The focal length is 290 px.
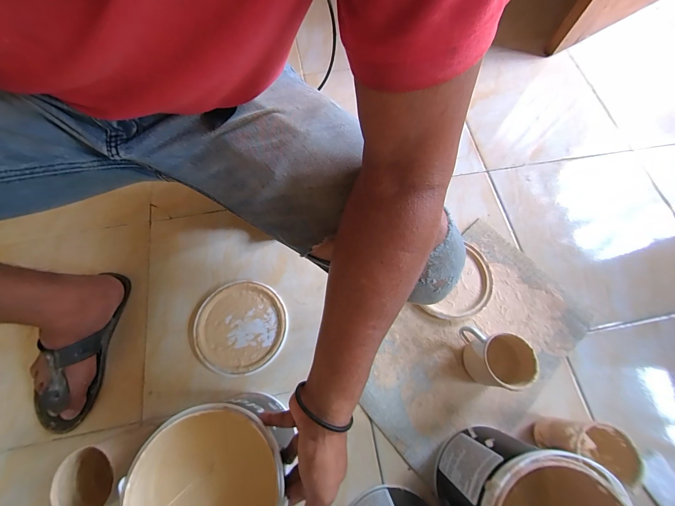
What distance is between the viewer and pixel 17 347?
53.9 centimetres

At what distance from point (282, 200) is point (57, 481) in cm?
48.7

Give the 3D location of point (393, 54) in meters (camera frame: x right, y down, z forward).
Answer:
(0.032, -0.114, 0.164)

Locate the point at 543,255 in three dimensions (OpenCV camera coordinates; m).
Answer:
(0.464, 0.007, 0.642)

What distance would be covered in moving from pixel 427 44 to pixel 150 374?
647 mm

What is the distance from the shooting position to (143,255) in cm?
61.3

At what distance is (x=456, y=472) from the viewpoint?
42.6 centimetres

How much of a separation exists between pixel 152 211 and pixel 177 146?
408 mm

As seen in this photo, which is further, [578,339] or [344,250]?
[578,339]

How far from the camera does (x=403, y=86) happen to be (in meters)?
0.178

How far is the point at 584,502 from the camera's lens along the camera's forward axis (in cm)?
44.7

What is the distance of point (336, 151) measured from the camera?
0.319 meters

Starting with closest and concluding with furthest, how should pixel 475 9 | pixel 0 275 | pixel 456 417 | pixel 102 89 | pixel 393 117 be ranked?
pixel 475 9 < pixel 393 117 < pixel 102 89 < pixel 0 275 < pixel 456 417

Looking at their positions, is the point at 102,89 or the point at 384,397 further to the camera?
the point at 384,397

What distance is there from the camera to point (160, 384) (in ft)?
1.721

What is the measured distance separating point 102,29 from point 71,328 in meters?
0.495

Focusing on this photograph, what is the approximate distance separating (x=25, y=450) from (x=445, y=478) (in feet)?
2.332

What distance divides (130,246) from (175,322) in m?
0.203

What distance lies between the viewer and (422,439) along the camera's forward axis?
1.651 ft

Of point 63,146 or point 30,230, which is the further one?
point 30,230

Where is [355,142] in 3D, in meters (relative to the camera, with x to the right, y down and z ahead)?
(0.021, -0.126, 0.324)

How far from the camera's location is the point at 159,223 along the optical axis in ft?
2.107

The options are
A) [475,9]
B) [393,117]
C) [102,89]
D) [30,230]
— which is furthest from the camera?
[30,230]
